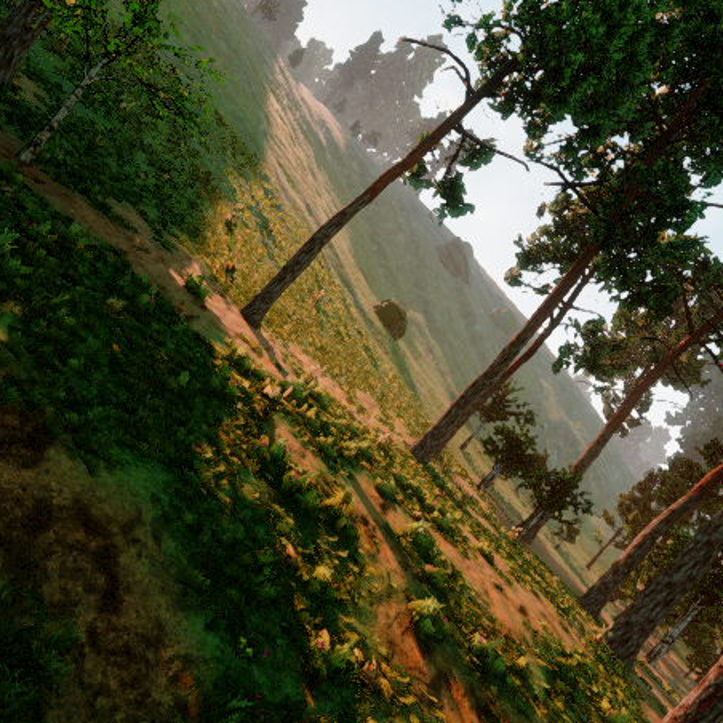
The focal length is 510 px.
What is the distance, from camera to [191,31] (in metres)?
42.3

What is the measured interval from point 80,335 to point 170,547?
10.6 feet

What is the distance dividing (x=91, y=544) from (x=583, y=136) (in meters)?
20.4

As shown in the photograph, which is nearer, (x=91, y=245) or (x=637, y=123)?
(x=91, y=245)

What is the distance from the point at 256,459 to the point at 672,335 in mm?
42993

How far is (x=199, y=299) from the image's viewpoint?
1320 centimetres

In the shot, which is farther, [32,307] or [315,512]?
[315,512]

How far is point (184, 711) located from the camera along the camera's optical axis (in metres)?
3.91

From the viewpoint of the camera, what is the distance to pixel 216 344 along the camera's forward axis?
1083cm

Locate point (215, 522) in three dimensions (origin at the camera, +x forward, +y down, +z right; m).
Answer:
(5.68, 1.79, -1.64)

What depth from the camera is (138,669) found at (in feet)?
12.6

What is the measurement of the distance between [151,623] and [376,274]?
70.0 meters

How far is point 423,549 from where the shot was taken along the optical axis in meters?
9.76

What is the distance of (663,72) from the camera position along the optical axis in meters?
19.8

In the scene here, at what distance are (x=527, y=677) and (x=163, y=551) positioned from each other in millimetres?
6963

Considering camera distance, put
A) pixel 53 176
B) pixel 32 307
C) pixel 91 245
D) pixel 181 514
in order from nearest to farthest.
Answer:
pixel 181 514, pixel 32 307, pixel 91 245, pixel 53 176

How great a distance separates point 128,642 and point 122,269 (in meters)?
7.62

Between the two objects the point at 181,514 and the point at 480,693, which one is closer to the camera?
the point at 181,514

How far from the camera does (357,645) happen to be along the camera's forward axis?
20.0 ft

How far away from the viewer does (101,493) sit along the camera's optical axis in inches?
184

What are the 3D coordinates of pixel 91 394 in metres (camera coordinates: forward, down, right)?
(5.72, 0.37, -3.08)

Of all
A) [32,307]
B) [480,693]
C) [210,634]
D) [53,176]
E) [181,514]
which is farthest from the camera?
[53,176]

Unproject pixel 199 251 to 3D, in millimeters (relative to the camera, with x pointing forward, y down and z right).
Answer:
(19195, -4188, -6223)
